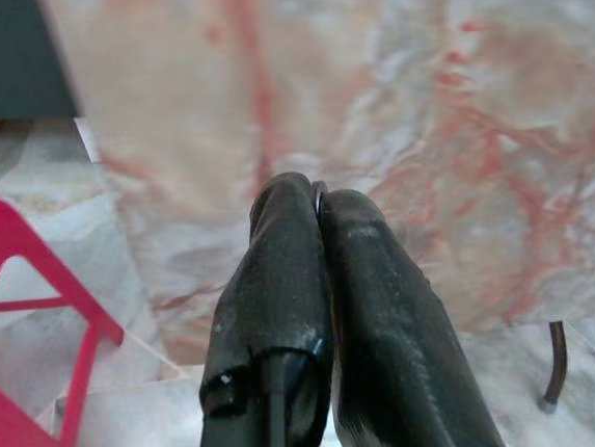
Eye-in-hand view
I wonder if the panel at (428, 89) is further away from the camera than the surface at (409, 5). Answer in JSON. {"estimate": true}
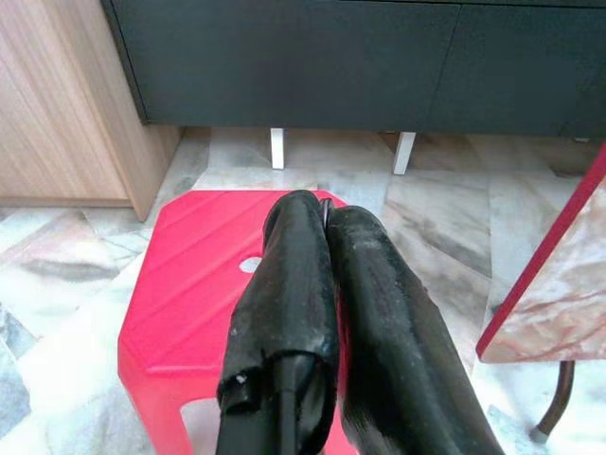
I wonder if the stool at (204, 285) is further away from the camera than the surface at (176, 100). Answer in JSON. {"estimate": false}
